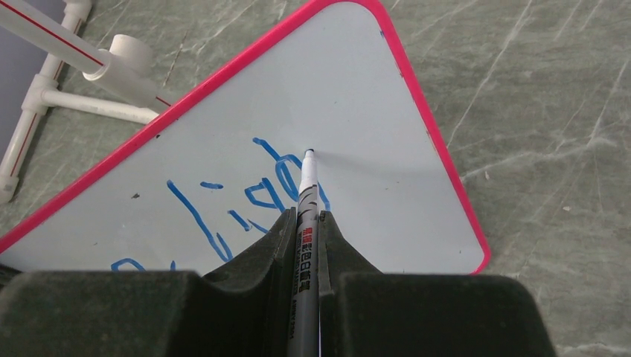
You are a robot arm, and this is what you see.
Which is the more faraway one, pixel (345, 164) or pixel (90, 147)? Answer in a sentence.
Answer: My answer is pixel (90, 147).
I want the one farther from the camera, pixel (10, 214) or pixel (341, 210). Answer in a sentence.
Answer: It would be pixel (10, 214).
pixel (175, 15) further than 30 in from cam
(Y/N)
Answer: N
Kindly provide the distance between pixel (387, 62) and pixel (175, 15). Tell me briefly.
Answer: Straight line: 20.3 in.
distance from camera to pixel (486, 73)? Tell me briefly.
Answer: About 14.4 in from the camera.
